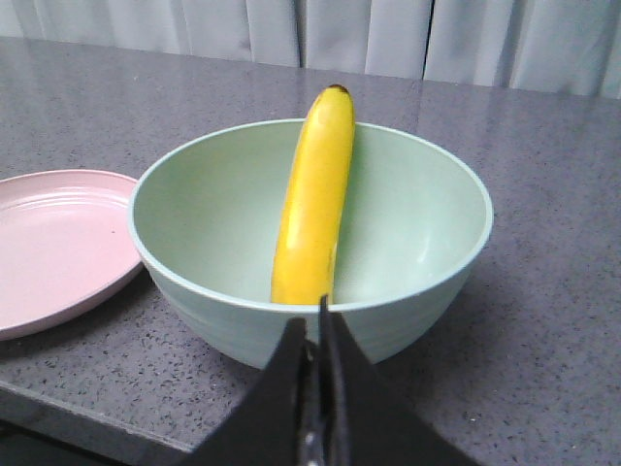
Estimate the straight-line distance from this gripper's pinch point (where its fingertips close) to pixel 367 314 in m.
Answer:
0.091

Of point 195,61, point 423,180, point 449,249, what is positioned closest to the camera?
point 449,249

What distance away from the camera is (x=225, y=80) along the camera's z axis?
73.7 centimetres

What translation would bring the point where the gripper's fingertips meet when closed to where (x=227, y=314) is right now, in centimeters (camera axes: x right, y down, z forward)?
(-3.8, 0.8, 9.1)

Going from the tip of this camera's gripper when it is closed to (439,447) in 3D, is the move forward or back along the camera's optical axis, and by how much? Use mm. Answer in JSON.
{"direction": "back", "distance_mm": 52}

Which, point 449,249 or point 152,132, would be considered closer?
point 449,249

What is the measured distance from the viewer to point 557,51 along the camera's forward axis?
26.07 inches

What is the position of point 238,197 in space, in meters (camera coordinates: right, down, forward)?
(-0.051, -0.018, 0.354)

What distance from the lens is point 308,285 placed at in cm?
28.2

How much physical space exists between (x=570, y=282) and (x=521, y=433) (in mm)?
145

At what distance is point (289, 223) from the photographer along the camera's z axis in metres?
0.301

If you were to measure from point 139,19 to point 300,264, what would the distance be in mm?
730

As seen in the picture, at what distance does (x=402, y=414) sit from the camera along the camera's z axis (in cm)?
7.3

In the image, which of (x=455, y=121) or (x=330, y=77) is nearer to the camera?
(x=455, y=121)

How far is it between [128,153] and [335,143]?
11.87 inches

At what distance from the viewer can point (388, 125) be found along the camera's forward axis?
23.52 inches

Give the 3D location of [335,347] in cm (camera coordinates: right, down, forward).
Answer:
(0.6, 2.5, 9.5)

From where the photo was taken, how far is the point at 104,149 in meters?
0.540

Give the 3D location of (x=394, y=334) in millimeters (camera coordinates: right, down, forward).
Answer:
(40, 52, 220)

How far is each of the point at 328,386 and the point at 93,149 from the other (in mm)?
525

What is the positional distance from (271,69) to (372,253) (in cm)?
52.0

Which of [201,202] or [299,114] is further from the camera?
[299,114]

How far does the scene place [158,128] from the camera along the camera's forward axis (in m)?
0.587

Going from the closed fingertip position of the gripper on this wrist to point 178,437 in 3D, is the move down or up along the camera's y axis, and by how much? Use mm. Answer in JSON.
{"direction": "down", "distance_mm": 82}

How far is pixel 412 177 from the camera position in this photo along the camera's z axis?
1.091 feet

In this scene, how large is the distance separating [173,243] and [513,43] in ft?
1.983

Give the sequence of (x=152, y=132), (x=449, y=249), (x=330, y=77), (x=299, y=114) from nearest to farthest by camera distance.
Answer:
(x=449, y=249)
(x=152, y=132)
(x=299, y=114)
(x=330, y=77)
